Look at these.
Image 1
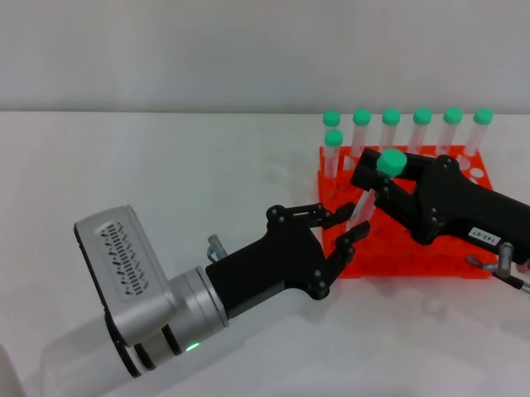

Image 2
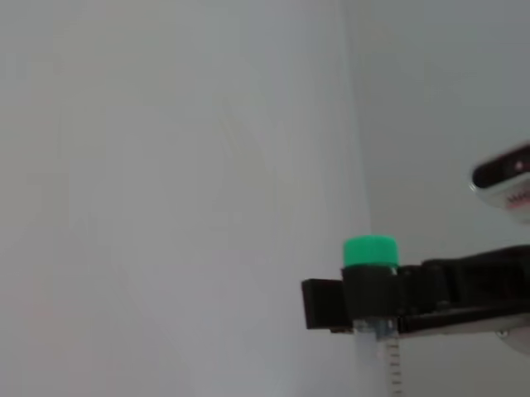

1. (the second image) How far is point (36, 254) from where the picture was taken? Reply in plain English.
Depth: 308 mm.
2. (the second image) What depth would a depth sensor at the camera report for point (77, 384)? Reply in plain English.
Around 313 mm.
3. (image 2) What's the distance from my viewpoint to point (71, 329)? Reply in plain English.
About 317 mm from the camera.
